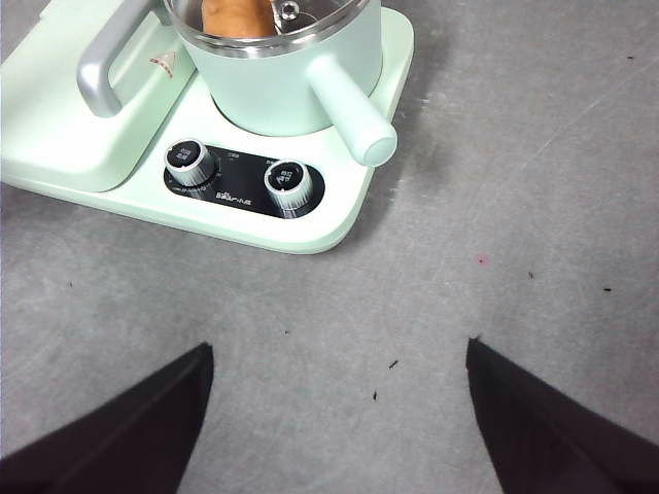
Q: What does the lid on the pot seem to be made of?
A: It seems to be clear glass or plastic with a shiny metal rim.
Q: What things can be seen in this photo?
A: There is a pale green electric cooker with a pot, a handle and two knobs, an orange-brown item under the pot's lid, and two dark gripper fingers at the bottom.
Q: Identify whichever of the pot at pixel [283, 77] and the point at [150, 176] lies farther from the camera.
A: the point at [150, 176]
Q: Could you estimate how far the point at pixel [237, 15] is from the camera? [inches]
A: 13.1 inches
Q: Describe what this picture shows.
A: A mint-green electric cooking appliance with a lidded pot sits on a speckled grey surface, with a gripper's two dark fingers reaching in from the bottom corners.
